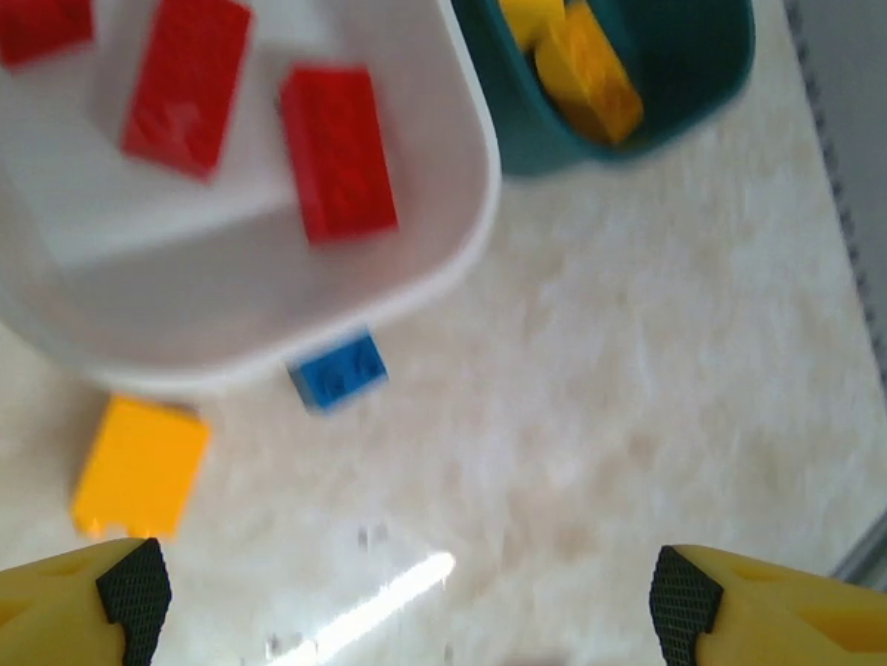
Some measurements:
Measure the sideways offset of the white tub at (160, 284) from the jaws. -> Left: 9.1 centimetres.
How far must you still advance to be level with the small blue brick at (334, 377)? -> About 12.6 centimetres.
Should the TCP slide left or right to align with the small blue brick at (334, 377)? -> Left.
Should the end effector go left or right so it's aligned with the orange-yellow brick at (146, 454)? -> Left.
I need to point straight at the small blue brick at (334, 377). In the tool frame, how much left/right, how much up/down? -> Left: 2.9 centimetres, down: 3.1 centimetres.
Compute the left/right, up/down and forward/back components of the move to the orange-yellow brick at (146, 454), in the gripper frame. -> Left: 8.2 centimetres, down: 3.3 centimetres, forward: 7.9 centimetres.
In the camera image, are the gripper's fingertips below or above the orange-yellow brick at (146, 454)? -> Below.
